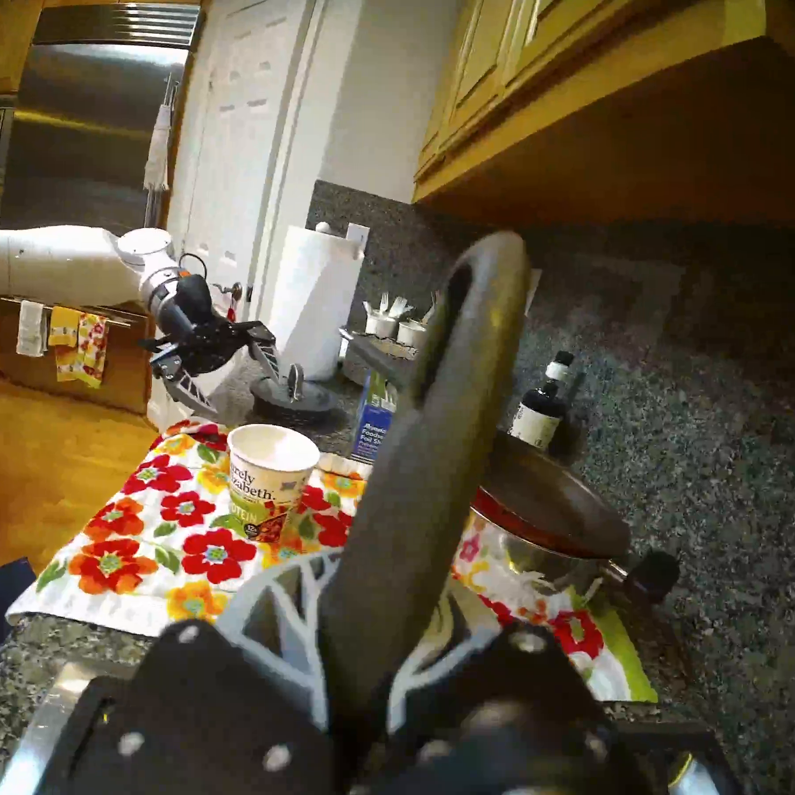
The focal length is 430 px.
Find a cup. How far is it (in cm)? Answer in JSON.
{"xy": [267, 488], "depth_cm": 39.5}
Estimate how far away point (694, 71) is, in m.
0.190
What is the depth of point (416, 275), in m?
1.397
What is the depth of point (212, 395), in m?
0.696
